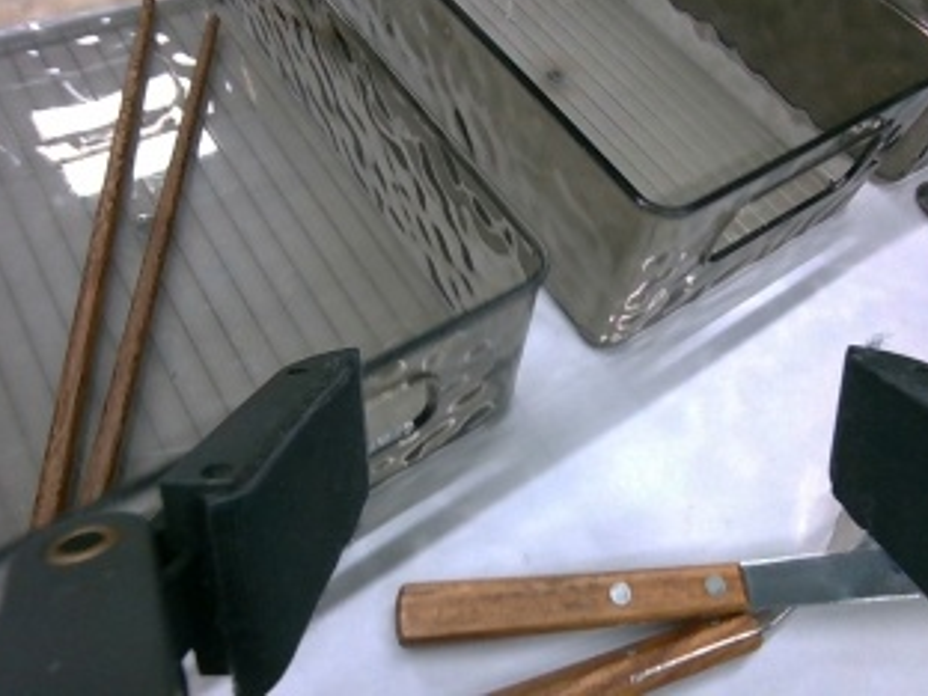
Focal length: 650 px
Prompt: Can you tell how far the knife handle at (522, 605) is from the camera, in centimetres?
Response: approx. 17.6cm

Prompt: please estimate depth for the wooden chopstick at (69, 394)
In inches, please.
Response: approx. 7.6in

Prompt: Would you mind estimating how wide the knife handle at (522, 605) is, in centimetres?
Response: approx. 1.4cm

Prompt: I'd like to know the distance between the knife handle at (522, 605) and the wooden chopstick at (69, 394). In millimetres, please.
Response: approx. 149mm

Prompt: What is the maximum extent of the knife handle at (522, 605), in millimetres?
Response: approx. 97mm

